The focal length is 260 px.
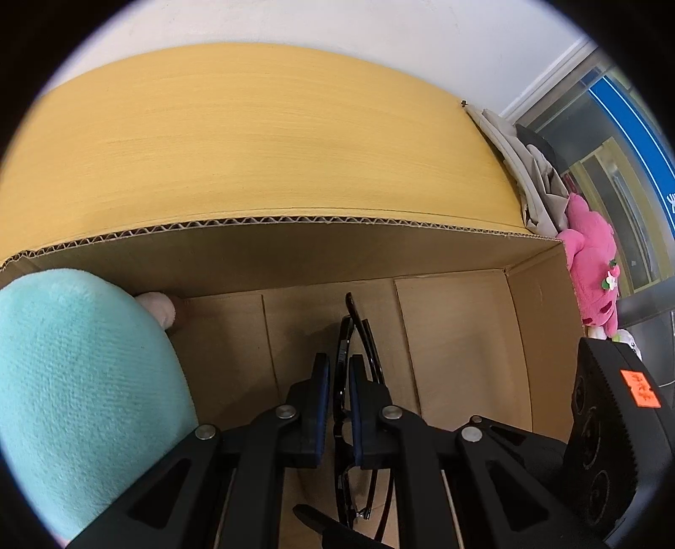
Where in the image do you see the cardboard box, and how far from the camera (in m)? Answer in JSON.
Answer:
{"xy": [464, 338], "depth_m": 0.210}

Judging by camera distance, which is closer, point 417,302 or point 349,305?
point 349,305

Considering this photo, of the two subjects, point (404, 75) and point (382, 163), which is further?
point (404, 75)

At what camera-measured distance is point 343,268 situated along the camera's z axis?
155 mm

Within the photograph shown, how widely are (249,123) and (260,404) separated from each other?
252 millimetres

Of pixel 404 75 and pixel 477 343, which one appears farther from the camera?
pixel 404 75

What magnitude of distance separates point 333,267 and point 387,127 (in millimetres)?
251

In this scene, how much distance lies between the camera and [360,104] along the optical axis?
11.24 inches

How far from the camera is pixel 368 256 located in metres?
0.145

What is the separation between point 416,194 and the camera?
0.257 m

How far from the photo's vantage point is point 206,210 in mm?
172

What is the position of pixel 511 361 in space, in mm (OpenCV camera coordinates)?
(188, 76, 230)

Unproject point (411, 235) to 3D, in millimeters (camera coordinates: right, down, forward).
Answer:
(36, -28, 126)

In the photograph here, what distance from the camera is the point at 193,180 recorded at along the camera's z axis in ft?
0.571

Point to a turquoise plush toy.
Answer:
[85, 380]

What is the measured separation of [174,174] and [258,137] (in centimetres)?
8.8

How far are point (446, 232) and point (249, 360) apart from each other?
133 mm

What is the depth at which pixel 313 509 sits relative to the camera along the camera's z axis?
12.4cm

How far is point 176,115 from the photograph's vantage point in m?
0.186
